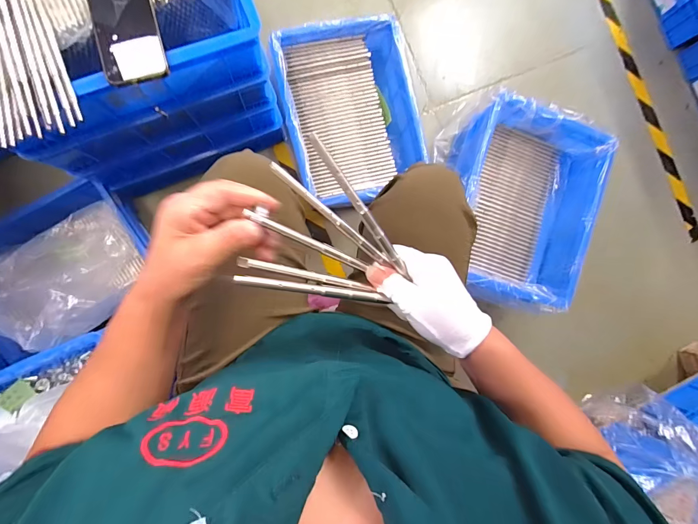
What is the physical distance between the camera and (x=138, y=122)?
543 mm

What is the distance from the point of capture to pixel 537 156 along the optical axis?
2.584 ft

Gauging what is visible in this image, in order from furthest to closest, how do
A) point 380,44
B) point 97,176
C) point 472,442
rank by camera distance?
1. point 380,44
2. point 97,176
3. point 472,442

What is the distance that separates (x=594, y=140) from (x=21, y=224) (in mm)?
1224

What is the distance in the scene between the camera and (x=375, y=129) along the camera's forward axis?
82.1 cm

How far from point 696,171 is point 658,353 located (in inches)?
22.01

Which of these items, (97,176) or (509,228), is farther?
(509,228)

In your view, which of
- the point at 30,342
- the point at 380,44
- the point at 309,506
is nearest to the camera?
the point at 309,506

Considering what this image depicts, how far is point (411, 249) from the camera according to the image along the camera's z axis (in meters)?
0.319

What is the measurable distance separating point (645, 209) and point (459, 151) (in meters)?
0.748

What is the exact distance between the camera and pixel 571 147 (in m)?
0.777

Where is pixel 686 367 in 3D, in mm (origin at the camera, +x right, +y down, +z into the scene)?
(1002, 313, 986)

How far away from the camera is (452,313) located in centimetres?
29.7

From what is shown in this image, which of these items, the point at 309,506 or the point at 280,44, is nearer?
the point at 309,506

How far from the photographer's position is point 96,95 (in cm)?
44.8

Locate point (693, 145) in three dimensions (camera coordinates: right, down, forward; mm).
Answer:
(1028, -347, 993)

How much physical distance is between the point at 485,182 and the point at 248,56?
1.861 feet

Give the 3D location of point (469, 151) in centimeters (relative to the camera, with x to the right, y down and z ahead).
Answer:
(27.5, -25.1, 76.0)

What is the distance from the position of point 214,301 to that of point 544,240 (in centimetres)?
77.8

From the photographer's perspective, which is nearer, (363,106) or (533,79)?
(363,106)

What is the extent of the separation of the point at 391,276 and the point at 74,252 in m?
0.697

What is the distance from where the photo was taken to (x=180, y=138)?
64.6cm

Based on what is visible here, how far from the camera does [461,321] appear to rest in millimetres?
294
